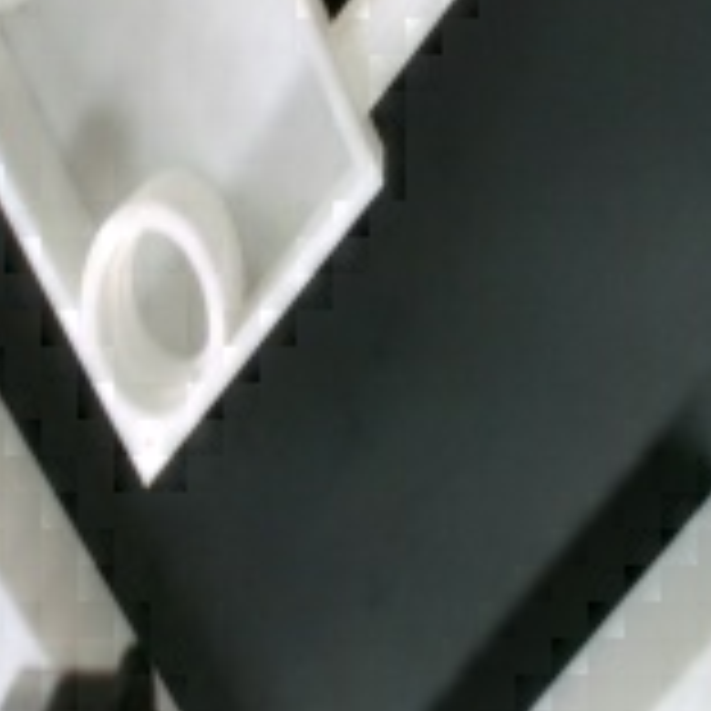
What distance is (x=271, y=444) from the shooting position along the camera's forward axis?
20.4cm

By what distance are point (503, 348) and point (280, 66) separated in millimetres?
74

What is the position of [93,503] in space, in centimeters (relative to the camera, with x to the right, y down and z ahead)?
(-7.3, 2.3, 20.9)

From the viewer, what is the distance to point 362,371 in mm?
200

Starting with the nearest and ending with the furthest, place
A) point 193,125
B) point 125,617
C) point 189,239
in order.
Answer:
point 189,239 → point 193,125 → point 125,617

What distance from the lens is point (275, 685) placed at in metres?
0.218

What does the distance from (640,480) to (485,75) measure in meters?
0.080

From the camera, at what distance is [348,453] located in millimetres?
204

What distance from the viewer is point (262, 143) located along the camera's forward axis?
0.619 ft

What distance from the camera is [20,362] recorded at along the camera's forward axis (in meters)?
0.202

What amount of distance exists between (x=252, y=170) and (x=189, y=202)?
20mm

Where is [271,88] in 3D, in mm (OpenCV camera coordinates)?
(-21, -38, 186)

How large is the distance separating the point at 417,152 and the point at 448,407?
0.042 meters

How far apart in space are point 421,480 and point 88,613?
0.091m

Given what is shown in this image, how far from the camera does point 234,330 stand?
0.173m

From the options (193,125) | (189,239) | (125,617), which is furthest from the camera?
(125,617)

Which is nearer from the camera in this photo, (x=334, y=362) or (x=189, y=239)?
(x=189, y=239)

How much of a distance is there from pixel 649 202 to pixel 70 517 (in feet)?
0.549

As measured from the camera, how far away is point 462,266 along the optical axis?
194mm

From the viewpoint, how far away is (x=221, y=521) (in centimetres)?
20.9

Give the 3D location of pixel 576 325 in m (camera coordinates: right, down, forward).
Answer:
(0.061, -0.005, 0.195)

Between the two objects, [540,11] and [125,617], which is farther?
[125,617]
